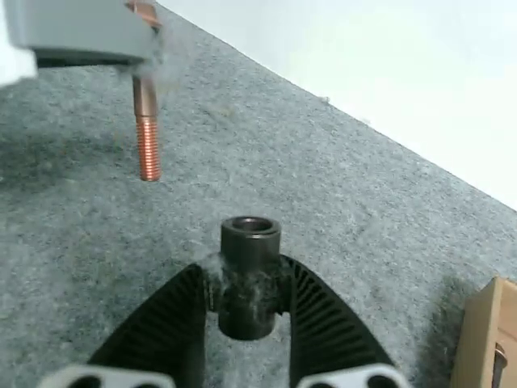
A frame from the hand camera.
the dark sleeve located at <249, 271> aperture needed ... 1.0 inches
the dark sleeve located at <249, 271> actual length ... 1.5 inches
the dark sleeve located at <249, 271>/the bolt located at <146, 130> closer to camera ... The dark sleeve
